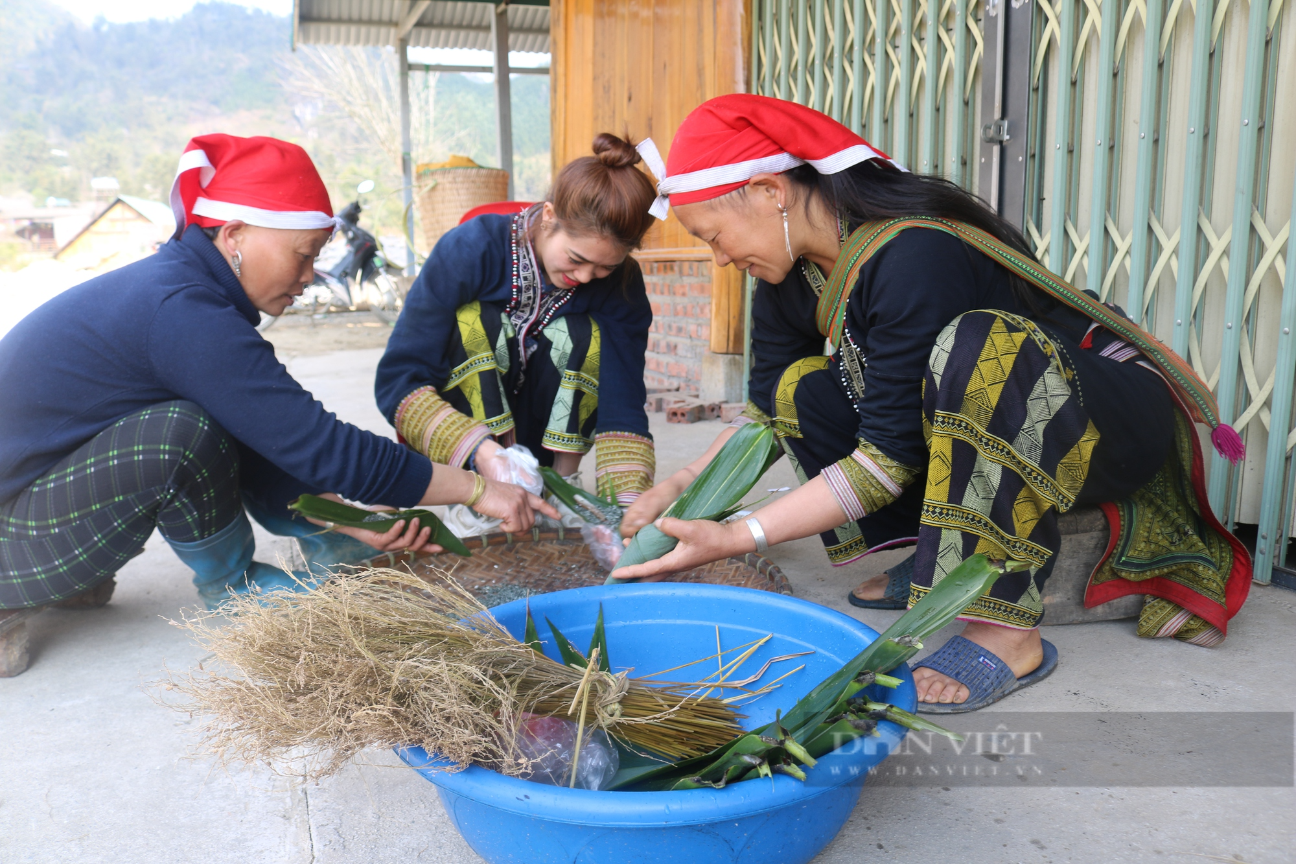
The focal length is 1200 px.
Prompt: What is the length of the dried herb bundle at x=408, y=682 at its widest or tallest, whichever is longer? Roughly is fine.
Response: About 60 cm, I think.

Prompt: Would you mind estimating how wide the blue flip-flop at x=980, y=675 is? Roughly is fine.
Response: The blue flip-flop at x=980, y=675: about 9 cm.

Prompt: Guess the length of the woven bamboo tray at x=558, y=568. Roughly is fine.
Response: I'd guess 66 cm.

